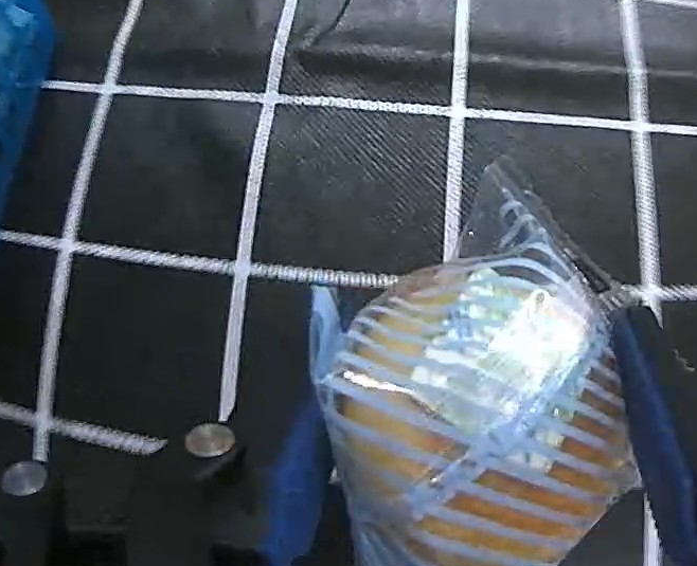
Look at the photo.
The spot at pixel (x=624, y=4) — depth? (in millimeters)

Somewhere near 165 millimeters.

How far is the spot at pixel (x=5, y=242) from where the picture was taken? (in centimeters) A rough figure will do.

16 centimeters, roughly.

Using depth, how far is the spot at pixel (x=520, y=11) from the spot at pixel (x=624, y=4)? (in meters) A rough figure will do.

It's about 0.03 meters.

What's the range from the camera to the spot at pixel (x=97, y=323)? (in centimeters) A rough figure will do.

Depth: 15 centimeters.

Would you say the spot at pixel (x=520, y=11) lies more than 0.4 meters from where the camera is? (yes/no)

no

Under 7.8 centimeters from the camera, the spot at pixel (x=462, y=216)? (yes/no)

no

